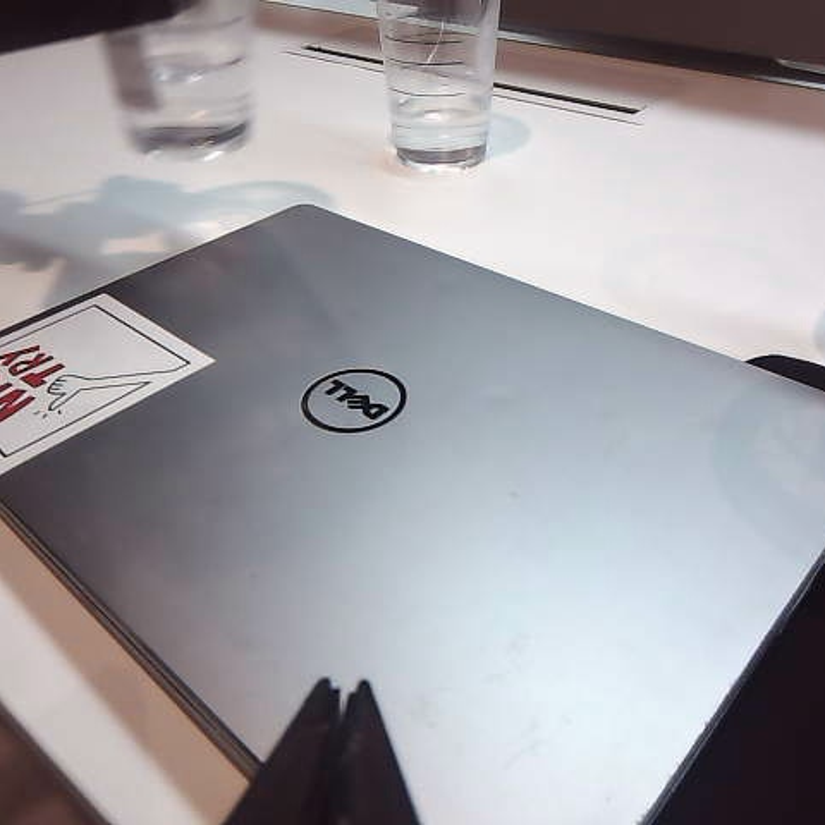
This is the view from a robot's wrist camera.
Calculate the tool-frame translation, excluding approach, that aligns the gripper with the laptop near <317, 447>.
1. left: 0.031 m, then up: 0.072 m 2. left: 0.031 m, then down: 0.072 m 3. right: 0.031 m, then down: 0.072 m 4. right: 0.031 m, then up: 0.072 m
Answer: 2
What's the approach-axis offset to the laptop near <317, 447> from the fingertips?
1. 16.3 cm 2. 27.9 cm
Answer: 1
